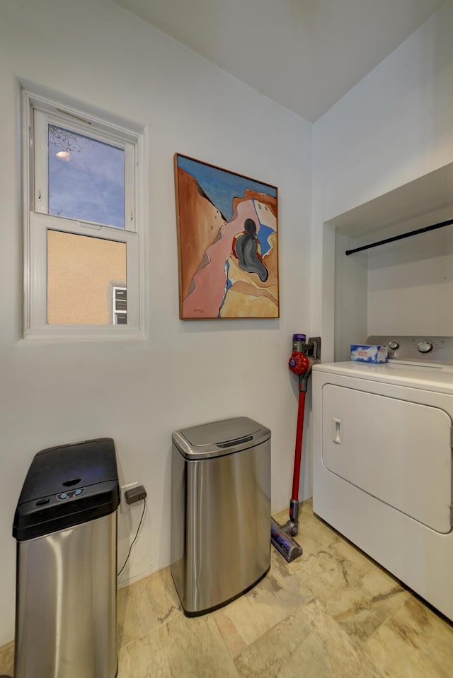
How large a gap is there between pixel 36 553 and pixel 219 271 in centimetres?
132

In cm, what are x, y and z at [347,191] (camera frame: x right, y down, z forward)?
(78, -95, 154)

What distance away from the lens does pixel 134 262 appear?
1267 mm

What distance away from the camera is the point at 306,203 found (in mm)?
1776

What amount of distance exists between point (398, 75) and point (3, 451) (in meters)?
2.63

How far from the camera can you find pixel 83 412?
3.61 ft

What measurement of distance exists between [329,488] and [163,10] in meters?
2.74

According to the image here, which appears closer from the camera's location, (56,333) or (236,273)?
(56,333)

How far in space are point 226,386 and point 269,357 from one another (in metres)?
0.37

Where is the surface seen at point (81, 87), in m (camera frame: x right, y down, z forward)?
(-0.65, -1.14, 1.09)

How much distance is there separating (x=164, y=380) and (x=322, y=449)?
1.11 meters

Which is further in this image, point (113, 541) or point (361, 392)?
point (361, 392)

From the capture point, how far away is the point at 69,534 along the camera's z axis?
2.39ft

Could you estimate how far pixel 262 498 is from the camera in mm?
1213

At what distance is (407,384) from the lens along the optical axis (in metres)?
1.12

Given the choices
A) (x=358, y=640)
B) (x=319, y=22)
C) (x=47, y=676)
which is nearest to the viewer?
(x=47, y=676)

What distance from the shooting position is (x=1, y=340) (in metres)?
0.96

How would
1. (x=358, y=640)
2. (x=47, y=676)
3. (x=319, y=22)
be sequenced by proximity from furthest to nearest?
(x=319, y=22)
(x=358, y=640)
(x=47, y=676)

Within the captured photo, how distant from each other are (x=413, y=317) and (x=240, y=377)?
1359mm

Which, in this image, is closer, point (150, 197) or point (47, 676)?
point (47, 676)

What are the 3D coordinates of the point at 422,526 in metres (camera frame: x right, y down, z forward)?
(0.89, 0.85, 1.09)

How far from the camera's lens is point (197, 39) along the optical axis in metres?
1.29

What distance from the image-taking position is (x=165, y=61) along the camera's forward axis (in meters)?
1.26
